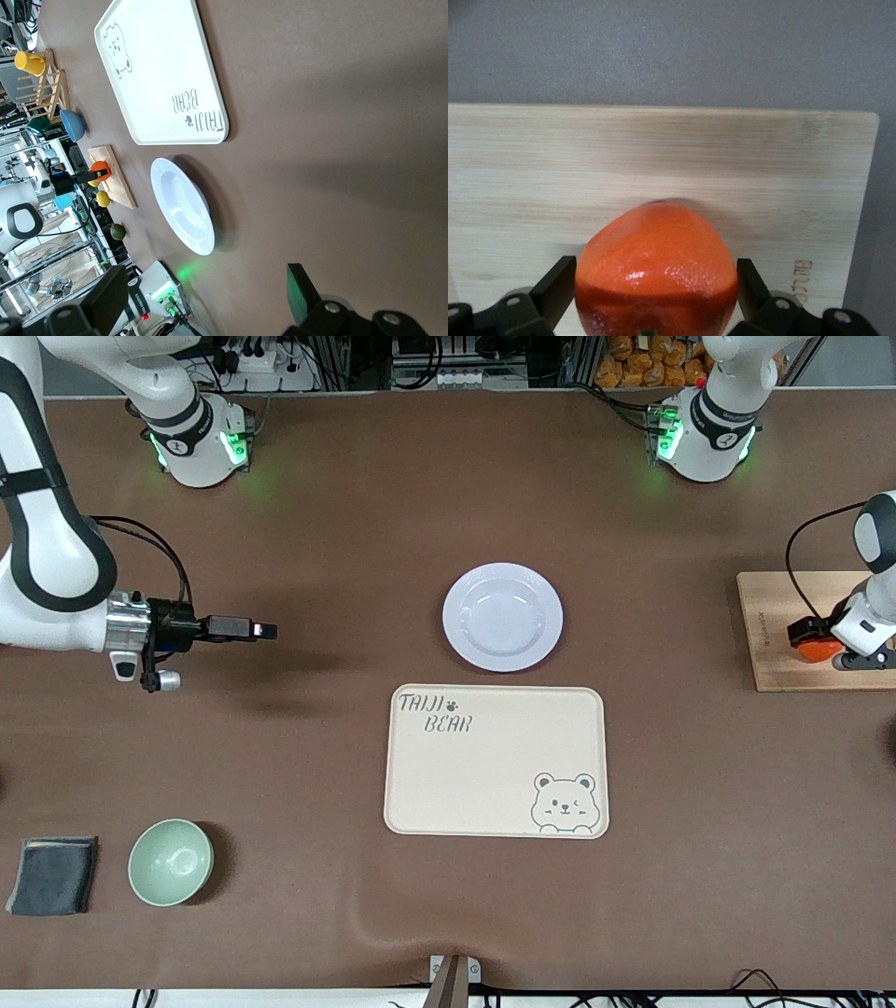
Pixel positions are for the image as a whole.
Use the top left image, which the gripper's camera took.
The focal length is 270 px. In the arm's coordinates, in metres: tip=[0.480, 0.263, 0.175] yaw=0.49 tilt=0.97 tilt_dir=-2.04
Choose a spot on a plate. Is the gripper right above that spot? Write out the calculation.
Plate: pixel (184, 203)
Going straight down, the gripper lands at: (354, 162)
Error right in the picture ≈ -0.314 m
Error up in the picture ≈ -0.262 m
Picture right, in the arm's axes = (cos(yaw), sin(yaw)) = (cos(0.49), sin(0.49)) = (0.882, 0.471)
Picture up, in the arm's axes = (-sin(yaw), cos(yaw)) = (-0.471, 0.882)
Move = error right × picture right + error up × picture up = -0.314 × (0.882, 0.471) + (-0.262) × (-0.471, 0.882) = (-0.154, -0.379) m
Target = tip + move = (0.480, 0.263) + (-0.154, -0.379) = (0.326, -0.116) m
Distance to move = √((-0.154)² + (-0.379)²) = 0.409 m
Lined up (within 0.02 m)? 0.409 ≥ 0.02, so no
